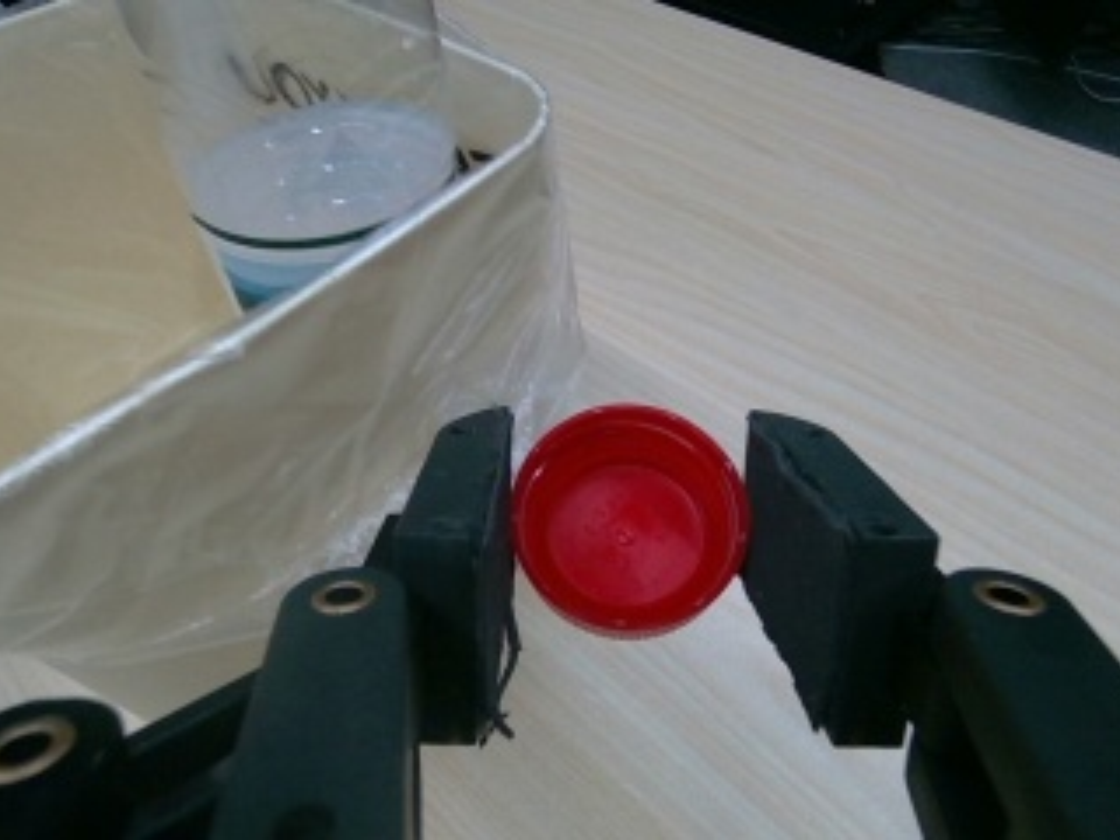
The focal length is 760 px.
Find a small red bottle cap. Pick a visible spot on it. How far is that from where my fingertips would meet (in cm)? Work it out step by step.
Where the fingertips would meet: at (622, 463), depth ~ 11.2 cm
Small red bottle cap: at (628, 495), depth ~ 9.8 cm
Ahead = object depth - fingertip depth = 9.8 - 11.2 = -1.4 cm
Right of the fingertips ~ 0.0 cm
Down from the fingertips ~ 0.3 cm
Straight-line distance = sqrt(ahead**2 + right**2 + down**2) = sqrt((-1.4)**2 + 0.0**2 + 0.3**2) = 1.4 cm
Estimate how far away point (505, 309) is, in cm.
17.1
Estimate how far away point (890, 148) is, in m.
0.41
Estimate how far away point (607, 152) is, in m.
0.42
